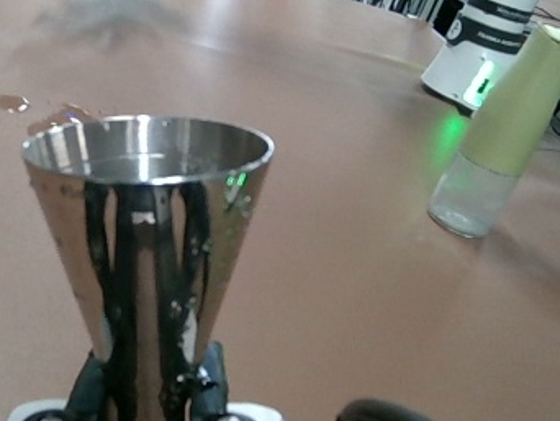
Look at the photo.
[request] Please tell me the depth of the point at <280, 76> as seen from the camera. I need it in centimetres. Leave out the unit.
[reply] 101.8
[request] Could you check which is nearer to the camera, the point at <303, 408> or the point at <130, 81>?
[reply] point at <303, 408>
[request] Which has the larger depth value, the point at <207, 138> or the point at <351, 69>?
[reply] point at <351, 69>
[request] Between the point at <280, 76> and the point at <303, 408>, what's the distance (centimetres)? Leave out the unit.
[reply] 67.2
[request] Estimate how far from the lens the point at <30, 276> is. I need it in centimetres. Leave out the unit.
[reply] 44.9
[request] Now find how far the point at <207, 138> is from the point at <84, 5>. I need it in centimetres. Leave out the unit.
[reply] 97.2
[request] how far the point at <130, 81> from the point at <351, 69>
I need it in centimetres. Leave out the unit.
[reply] 50.5
